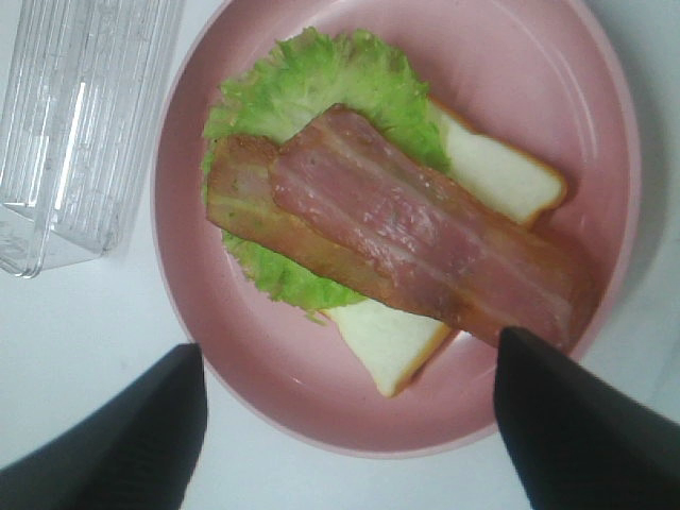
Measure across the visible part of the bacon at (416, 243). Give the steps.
Physical span ≈ 13.2 cm
Endpoints: (280, 153), (572, 346)
Apparent span = √((572 − 280)² + (346 − 153)²) = 350 px
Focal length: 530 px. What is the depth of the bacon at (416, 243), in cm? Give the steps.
Distance from the camera = focal length × physical span / apparent span = 530 × 13.2 / 350 = 20.0 cm
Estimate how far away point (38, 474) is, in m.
0.07
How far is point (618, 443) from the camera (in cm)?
7.4
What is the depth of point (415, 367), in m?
0.21
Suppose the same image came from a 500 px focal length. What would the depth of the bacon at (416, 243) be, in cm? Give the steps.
Distance from the camera = focal length × physical span / apparent span = 500 × 13.2 / 350 = 18.9 cm
